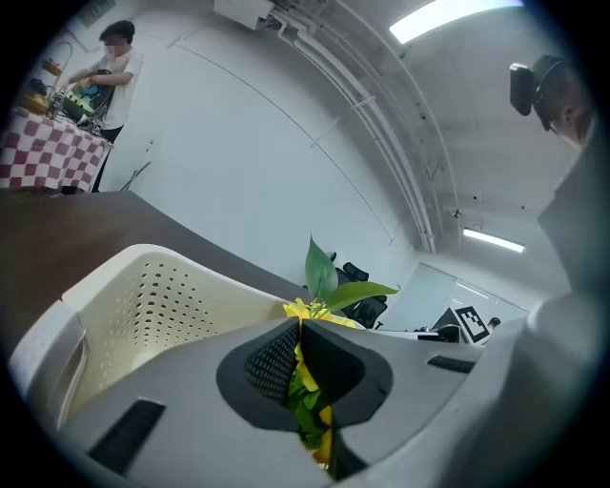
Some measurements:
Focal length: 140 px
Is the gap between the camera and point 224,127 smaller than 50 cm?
no
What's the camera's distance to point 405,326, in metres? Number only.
2.652
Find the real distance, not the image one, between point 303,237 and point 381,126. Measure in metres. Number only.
1.792
